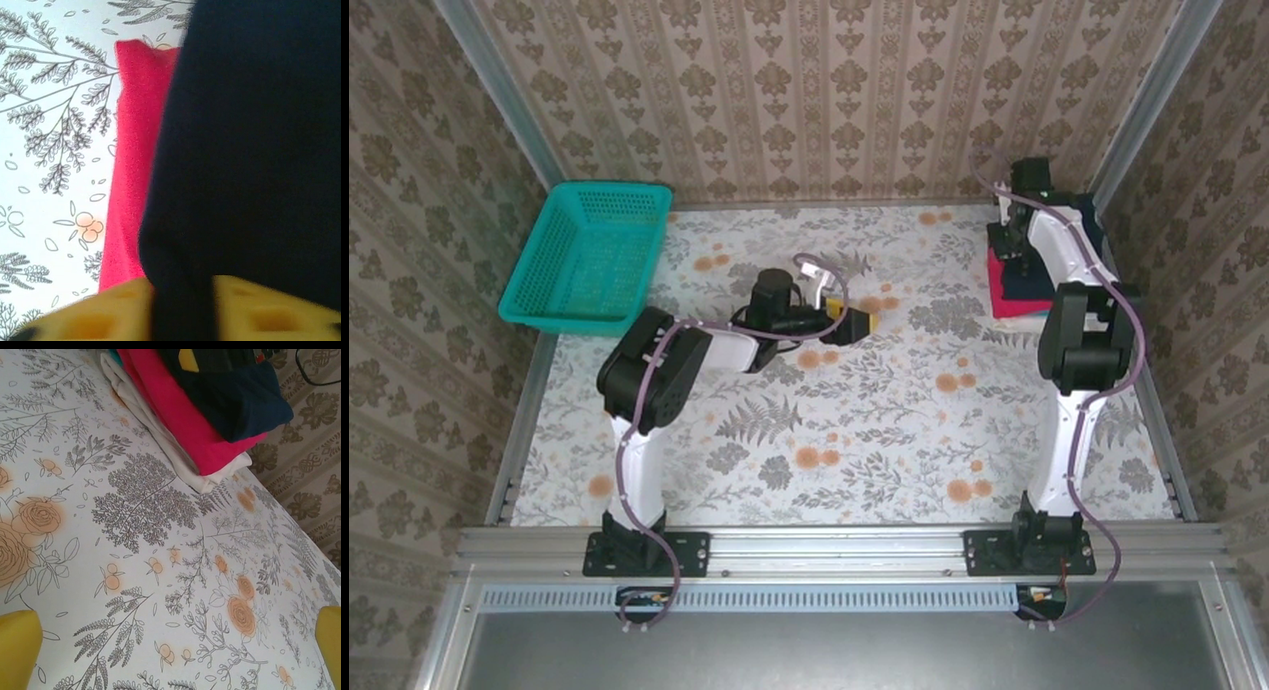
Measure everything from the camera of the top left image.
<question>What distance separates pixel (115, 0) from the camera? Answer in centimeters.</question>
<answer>18.1 cm.</answer>
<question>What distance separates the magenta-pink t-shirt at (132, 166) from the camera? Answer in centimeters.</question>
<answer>12.8 cm.</answer>
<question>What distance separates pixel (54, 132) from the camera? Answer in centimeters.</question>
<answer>17.6 cm.</answer>
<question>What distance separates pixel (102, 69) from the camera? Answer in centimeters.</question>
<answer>17.9 cm.</answer>
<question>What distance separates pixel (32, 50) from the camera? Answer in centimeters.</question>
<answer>17.5 cm.</answer>
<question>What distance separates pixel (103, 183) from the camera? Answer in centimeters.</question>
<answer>17.8 cm.</answer>
